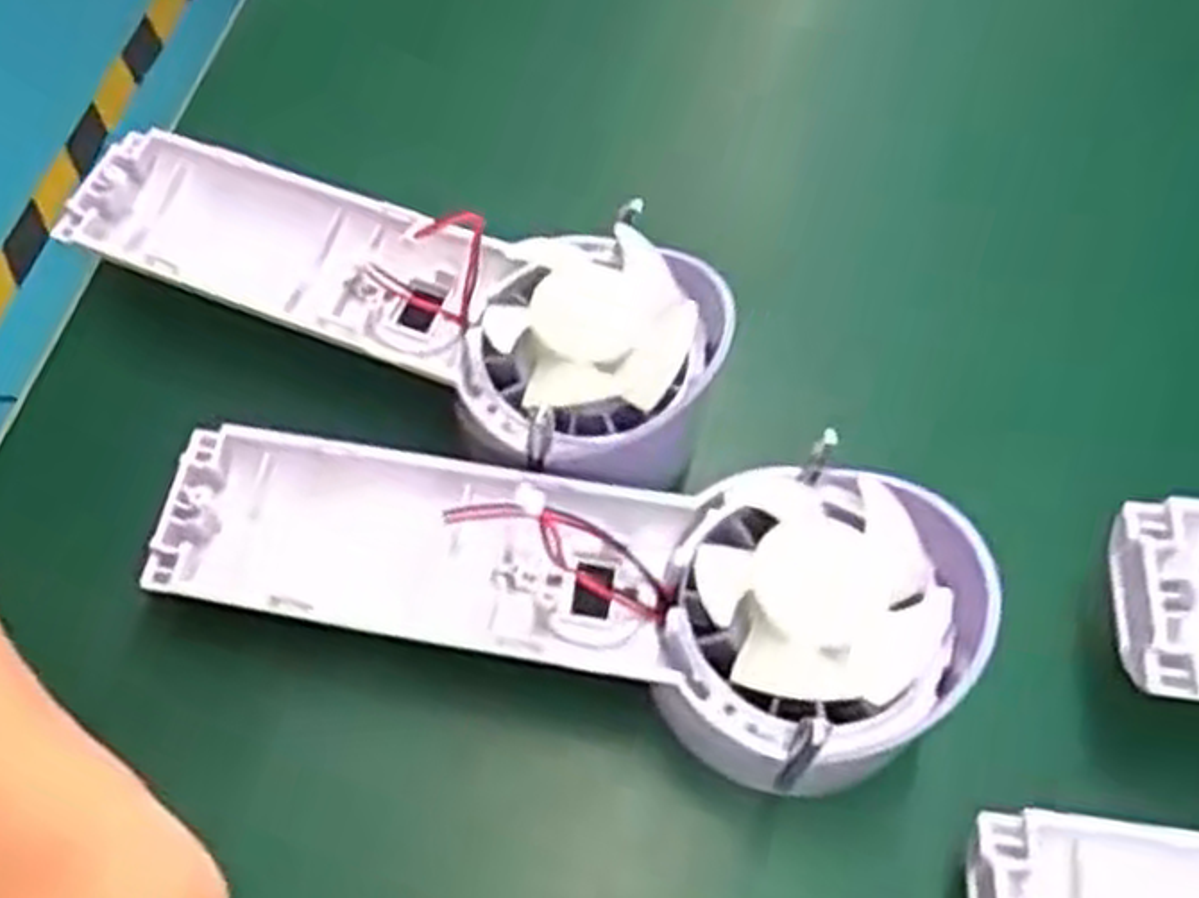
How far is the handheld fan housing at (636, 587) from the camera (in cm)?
27.8
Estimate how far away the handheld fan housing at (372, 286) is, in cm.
31.1
